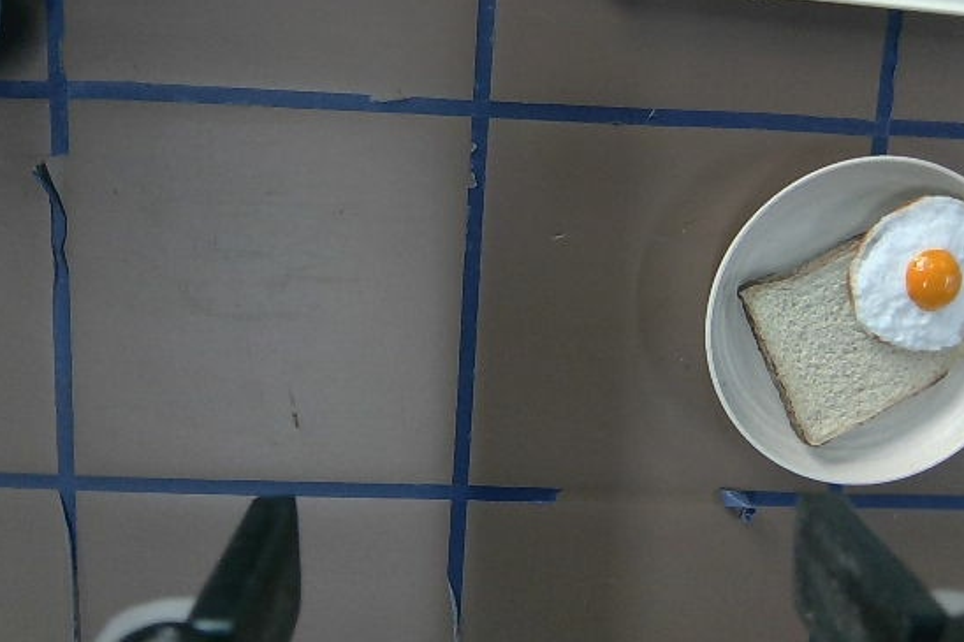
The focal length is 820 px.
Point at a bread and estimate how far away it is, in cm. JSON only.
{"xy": [836, 377], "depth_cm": 48.9}
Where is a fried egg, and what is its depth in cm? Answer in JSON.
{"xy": [926, 264], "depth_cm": 45.6}
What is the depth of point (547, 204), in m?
0.48
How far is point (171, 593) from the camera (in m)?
0.53
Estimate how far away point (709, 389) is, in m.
0.52
